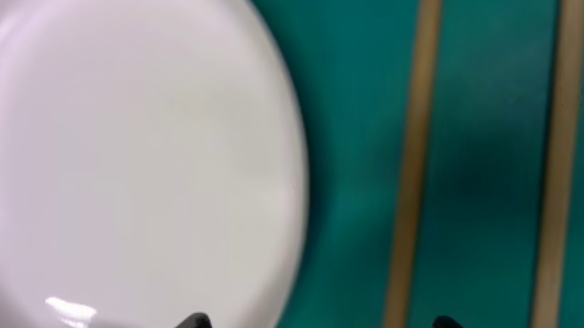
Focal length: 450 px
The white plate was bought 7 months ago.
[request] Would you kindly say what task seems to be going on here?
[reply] The gripper seems to be handling or arranging tableware, though the exact step isn't clear from this view.
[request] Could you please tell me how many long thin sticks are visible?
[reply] There are two long thin sticks visible.
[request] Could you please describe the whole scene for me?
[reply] A white, rounded plate-like object fills the left side of a slightly blurry close-up view. To its right, two thin tan sticks run roughly parallel over a teal surface. Small dark tips, probably parts of the gripper, poke in at the bottom edge.
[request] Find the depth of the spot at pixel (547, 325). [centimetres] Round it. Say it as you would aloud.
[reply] thirteen centimetres
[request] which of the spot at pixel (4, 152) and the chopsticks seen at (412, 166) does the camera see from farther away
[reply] the spot at pixel (4, 152)
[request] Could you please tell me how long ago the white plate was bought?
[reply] 7 months ago.
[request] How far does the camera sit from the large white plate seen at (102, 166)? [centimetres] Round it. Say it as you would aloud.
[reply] eighteen centimetres
